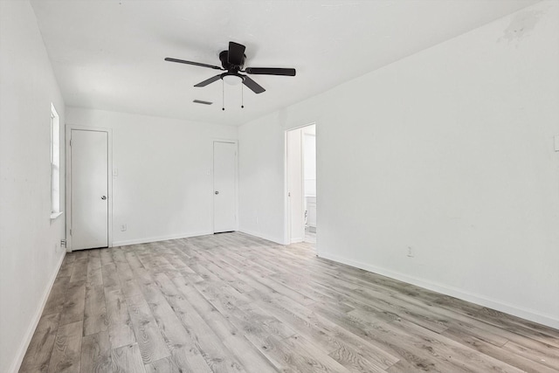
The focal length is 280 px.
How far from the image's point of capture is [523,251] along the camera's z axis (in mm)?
2348

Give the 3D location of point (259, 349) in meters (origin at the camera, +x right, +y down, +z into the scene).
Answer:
(-0.14, 1.12, 1.92)

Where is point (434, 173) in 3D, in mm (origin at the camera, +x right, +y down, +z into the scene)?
(1626, -137, 2926)

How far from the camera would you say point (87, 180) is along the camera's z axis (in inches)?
197

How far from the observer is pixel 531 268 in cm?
230

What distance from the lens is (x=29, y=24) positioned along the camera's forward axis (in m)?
2.14

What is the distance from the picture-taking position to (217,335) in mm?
2105

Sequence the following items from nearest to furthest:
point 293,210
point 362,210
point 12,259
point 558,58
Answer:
point 12,259 < point 558,58 < point 362,210 < point 293,210

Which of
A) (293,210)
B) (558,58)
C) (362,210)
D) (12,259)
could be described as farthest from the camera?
(293,210)

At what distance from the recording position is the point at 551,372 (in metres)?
1.67

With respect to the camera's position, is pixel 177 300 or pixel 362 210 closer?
pixel 177 300

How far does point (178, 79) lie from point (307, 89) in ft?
5.87

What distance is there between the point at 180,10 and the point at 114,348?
2.58m

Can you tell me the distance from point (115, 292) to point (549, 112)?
14.2 ft

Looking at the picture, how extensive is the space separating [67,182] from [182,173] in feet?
6.49

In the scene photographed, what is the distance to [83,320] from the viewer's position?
93.2 inches

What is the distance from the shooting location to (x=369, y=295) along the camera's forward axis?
283 cm

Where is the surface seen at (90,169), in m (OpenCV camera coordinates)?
(-3.42, -0.32, 5.04)

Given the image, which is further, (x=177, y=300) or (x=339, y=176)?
(x=339, y=176)

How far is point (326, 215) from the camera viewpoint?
167 inches

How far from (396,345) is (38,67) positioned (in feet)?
12.4

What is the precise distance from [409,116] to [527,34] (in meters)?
1.13

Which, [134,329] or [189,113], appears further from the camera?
[189,113]
